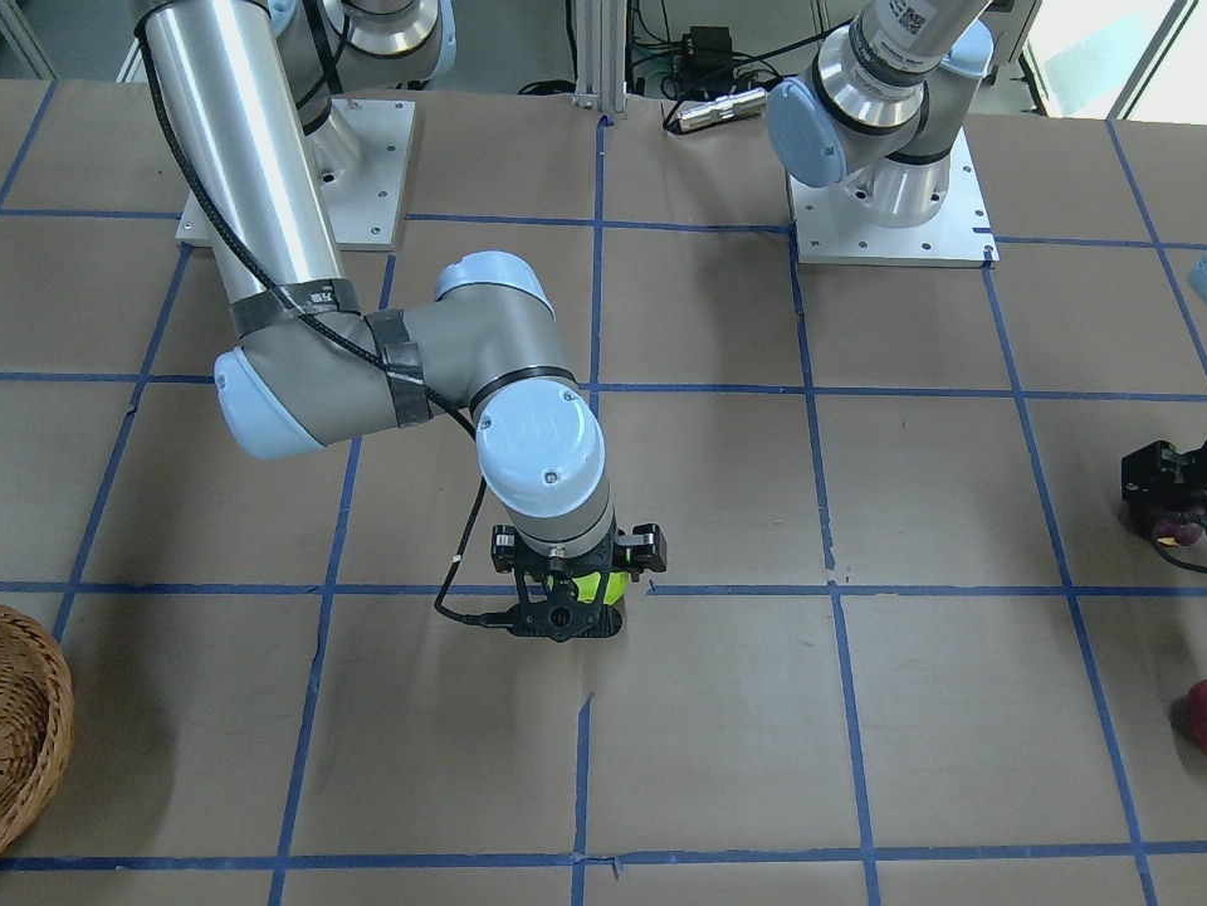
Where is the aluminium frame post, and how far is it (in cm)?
(601, 27), 108.6 cm
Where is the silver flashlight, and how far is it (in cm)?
(721, 108), 118.2 cm
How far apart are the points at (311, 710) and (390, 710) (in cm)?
6.9
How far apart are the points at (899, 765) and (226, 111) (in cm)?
72.8
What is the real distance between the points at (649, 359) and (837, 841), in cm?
52.9
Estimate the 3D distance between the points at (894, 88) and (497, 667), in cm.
66.0
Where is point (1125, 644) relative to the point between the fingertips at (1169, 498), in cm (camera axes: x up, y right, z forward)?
-14.1, -6.1, -3.1
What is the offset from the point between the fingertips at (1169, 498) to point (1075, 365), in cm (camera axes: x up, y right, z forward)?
14.9, -3.1, 13.6
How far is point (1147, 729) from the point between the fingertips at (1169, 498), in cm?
23.1
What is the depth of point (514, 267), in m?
0.610
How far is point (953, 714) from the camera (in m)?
0.810
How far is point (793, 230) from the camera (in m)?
1.093
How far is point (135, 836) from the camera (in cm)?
72.4
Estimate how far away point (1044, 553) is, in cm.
89.9
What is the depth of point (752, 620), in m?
0.845
